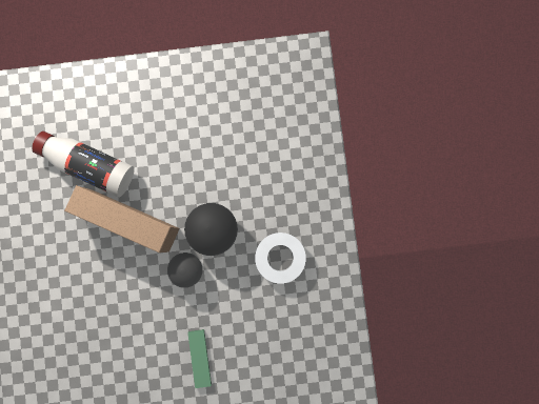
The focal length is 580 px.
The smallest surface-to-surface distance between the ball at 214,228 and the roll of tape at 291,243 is 2.9 cm.
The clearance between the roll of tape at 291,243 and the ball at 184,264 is 6.5 cm.
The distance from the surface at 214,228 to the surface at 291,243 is 10.2 cm.
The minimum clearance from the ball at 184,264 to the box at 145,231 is 1.0 cm.
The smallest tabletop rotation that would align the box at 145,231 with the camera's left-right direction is 24 deg.
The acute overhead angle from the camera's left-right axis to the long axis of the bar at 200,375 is 82 deg.
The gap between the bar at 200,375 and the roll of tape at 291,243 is 9.9 cm.
